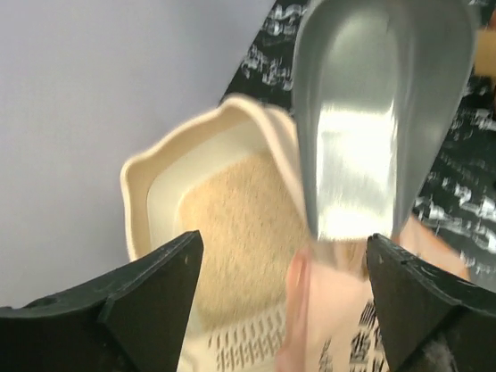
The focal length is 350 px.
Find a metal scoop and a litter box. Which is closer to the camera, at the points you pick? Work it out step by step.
Metal scoop: at (384, 56), depth: about 17.4 cm
Litter box: at (228, 359), depth: about 40.7 cm
Comparison: 17.4 < 40.7
Answer: metal scoop
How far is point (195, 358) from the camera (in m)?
0.421
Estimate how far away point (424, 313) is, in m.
0.087
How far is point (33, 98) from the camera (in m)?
0.424
